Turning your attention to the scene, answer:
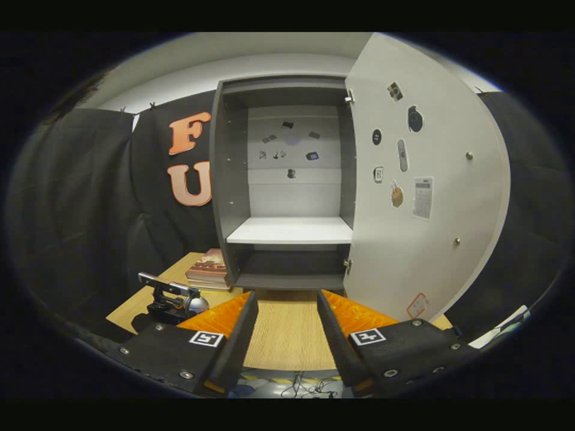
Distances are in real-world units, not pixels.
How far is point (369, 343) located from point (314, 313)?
53.9 cm

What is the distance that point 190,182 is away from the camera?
930 millimetres

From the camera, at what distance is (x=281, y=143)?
0.685 metres

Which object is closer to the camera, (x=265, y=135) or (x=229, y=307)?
(x=229, y=307)

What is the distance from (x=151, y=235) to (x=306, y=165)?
1078 millimetres

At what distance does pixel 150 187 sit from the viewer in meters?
0.852

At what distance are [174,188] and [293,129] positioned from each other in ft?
2.531

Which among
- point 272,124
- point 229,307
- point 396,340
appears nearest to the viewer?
point 396,340

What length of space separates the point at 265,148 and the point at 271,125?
0.393 feet

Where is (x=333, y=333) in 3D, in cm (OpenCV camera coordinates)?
(2.8, 7.9, 8.2)

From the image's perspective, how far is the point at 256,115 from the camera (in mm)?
637

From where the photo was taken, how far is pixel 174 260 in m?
1.058

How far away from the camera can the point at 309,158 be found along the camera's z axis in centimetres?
70.8

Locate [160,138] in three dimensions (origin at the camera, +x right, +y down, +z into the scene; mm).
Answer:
(-775, -569, 784)

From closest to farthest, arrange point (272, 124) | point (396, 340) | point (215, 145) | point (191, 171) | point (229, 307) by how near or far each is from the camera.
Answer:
point (396, 340)
point (229, 307)
point (215, 145)
point (272, 124)
point (191, 171)

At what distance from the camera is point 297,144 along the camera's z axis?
68.7cm

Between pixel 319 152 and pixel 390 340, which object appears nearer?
pixel 390 340

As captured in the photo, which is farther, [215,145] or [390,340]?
[215,145]

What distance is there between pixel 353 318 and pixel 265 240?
435 mm

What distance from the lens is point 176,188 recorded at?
92.1 centimetres

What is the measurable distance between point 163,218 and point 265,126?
0.859 meters

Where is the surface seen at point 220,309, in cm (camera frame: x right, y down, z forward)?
(-4.8, 7.6, 10.6)

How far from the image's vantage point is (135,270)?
958 millimetres
